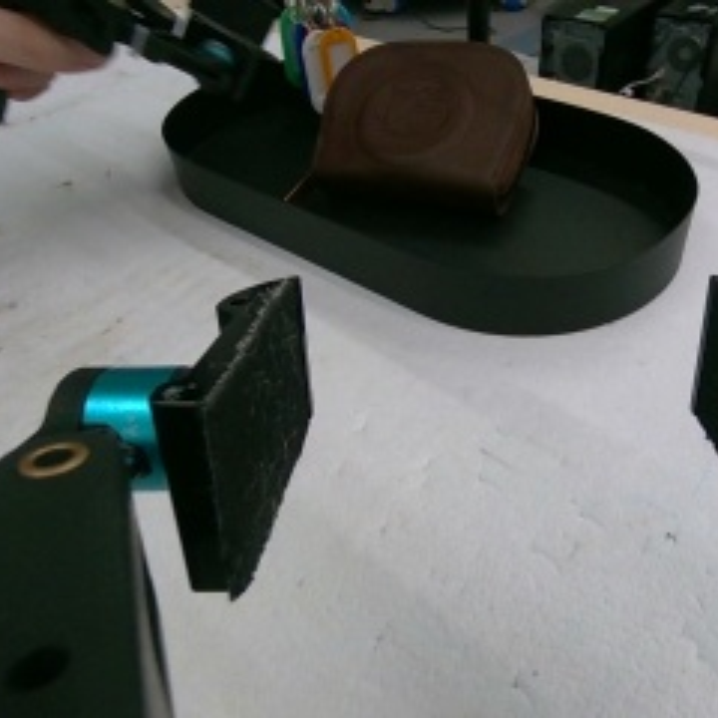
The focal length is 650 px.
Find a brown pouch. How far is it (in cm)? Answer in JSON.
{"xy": [426, 127], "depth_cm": 31.4}
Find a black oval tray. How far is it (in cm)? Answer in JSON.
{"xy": [584, 240], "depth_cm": 30.7}
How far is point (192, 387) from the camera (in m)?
0.08
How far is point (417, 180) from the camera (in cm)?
31.2
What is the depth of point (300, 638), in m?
0.17
